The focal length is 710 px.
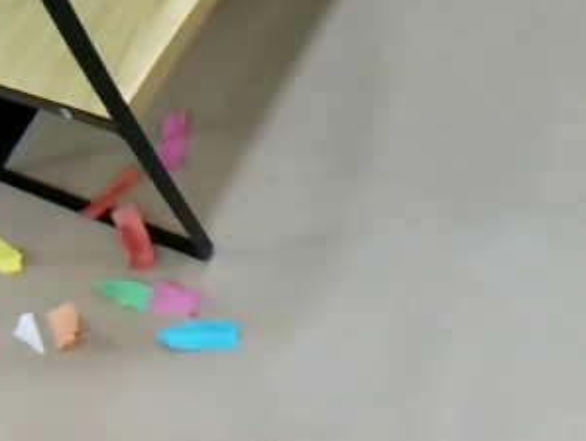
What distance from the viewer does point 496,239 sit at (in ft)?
1.48

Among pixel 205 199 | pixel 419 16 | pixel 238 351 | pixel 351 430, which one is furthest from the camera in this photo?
pixel 419 16

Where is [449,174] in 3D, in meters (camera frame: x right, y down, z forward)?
(0.105, -0.032, 0.476)

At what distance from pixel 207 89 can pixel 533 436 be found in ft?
1.13

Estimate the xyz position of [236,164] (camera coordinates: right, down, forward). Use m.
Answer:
(-0.041, -0.040, 0.510)

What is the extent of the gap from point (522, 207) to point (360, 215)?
0.354ft

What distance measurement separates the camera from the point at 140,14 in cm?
36.7

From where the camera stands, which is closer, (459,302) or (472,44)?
(459,302)

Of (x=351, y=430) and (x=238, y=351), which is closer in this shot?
(x=351, y=430)

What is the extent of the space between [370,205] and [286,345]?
10.9 cm

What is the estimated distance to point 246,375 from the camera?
43.9 cm

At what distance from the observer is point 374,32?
544 mm

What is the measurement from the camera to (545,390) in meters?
0.40

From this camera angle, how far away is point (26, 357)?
1.549ft

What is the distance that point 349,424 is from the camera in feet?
1.36

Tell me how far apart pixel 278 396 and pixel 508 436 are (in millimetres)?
141

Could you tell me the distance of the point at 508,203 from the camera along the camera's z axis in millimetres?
460

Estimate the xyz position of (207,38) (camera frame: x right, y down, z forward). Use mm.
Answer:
(-73, -147, 571)

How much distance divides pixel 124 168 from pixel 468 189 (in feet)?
0.83

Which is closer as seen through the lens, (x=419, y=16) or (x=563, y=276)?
(x=563, y=276)

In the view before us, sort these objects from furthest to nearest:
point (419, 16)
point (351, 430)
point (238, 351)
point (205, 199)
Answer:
point (419, 16) → point (205, 199) → point (238, 351) → point (351, 430)

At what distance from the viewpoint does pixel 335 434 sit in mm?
413

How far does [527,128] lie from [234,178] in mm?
210
